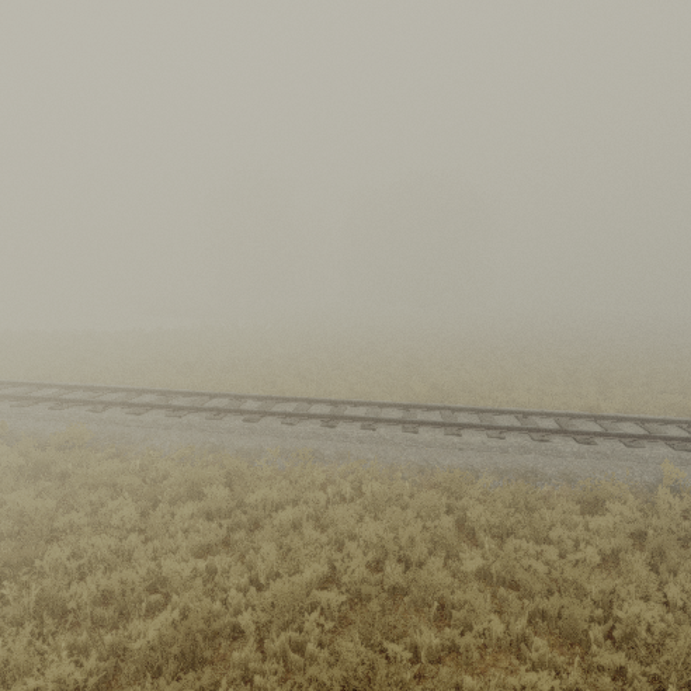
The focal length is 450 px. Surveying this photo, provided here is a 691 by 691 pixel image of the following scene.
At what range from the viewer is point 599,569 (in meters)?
7.19

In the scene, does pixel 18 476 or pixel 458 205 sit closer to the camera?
pixel 18 476

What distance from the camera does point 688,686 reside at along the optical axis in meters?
5.07

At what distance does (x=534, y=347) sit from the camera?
98.6ft

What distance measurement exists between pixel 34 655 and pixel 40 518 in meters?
3.19

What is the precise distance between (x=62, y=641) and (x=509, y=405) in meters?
13.7

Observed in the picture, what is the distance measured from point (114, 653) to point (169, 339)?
2534 cm

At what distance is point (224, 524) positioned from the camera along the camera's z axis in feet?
25.9

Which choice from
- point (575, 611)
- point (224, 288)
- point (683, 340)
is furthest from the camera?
point (224, 288)

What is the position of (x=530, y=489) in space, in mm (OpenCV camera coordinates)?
(3931, 3072, 9446)

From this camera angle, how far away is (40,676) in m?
4.41

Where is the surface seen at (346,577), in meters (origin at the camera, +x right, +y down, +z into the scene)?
(0.01, 3.25, 6.13)

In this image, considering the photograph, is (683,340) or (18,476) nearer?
(18,476)

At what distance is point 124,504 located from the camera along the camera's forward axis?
801 centimetres

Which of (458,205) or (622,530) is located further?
(458,205)

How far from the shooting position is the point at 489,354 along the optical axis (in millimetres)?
25542

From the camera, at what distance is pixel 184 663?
5.18 m

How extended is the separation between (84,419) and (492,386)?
47.9 feet

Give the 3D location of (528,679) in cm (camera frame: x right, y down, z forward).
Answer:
(193, 351, 458)

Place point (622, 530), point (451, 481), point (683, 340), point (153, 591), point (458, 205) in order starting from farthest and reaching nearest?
point (458, 205) → point (683, 340) → point (451, 481) → point (622, 530) → point (153, 591)

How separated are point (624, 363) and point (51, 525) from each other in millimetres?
27347
